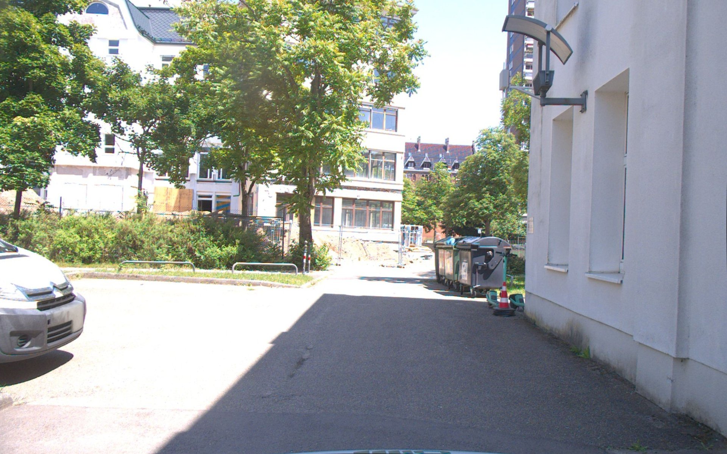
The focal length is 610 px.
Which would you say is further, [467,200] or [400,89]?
[467,200]

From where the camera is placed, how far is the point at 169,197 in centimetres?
5500

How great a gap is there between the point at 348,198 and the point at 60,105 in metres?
33.2

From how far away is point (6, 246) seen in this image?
22.6 feet

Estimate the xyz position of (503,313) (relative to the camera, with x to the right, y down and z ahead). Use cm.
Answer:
(250, 161, 1146)

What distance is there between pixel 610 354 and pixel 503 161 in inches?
2255

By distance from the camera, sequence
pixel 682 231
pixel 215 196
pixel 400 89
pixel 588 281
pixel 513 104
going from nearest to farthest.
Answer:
pixel 682 231 → pixel 588 281 → pixel 513 104 → pixel 400 89 → pixel 215 196

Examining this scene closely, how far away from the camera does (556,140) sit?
9.90 metres

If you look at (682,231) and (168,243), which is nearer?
(682,231)

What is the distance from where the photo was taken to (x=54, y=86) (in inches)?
819

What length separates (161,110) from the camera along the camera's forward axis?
22.3 m

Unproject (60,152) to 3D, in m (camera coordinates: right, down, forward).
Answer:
(-10.53, -2.31, 20.80)

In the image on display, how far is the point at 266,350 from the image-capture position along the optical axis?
756cm

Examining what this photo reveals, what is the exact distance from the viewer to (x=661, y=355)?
18.4ft

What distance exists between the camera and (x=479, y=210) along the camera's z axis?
6166 cm

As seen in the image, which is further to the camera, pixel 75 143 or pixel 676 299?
pixel 75 143

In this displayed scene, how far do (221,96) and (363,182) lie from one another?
29201mm

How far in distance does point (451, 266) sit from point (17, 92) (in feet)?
57.3

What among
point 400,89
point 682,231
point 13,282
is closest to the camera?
point 682,231

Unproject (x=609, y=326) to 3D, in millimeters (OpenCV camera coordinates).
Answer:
(2832, 1160, 7217)

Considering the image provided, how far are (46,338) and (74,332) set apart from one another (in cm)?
71

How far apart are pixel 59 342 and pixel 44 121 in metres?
16.7

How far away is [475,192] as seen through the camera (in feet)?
220
